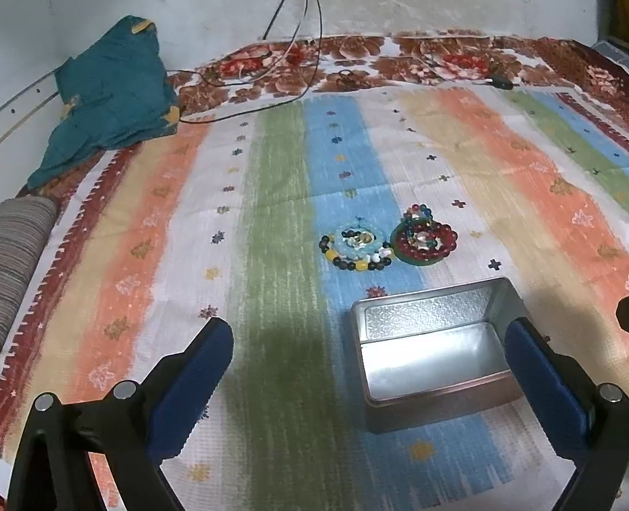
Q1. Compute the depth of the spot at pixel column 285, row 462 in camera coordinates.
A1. 235 mm

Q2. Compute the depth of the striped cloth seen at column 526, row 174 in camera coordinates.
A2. 448 mm

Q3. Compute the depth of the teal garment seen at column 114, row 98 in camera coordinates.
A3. 710 mm

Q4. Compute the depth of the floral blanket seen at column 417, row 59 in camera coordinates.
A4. 823 mm

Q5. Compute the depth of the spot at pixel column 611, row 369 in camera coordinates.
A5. 219 mm

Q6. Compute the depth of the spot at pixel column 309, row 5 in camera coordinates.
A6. 838 mm

